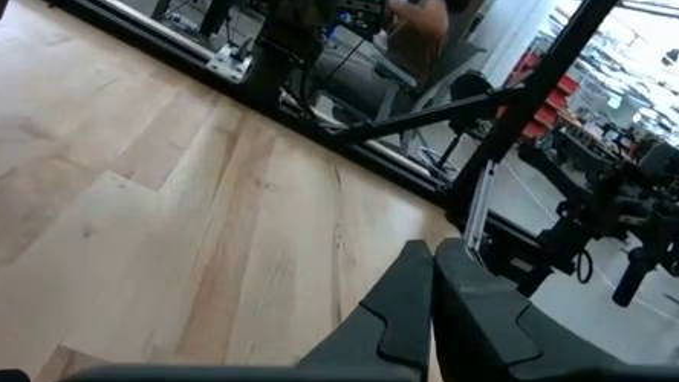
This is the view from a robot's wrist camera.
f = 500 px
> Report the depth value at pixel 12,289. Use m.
Pixel 12,289 has a depth from the camera of 0.291m.
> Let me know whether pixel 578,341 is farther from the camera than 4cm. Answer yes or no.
yes
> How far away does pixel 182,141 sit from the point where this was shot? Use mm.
The camera is separated from pixel 182,141 by 548mm.
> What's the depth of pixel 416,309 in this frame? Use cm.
Pixel 416,309 lies at roughly 7.3cm from the camera.
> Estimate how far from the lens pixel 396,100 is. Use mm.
Relative to the camera, pixel 396,100 sits at a depth of 2734mm.
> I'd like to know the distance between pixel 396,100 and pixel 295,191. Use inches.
The vector from pixel 396,100 to pixel 295,191 has a length of 87.9in.
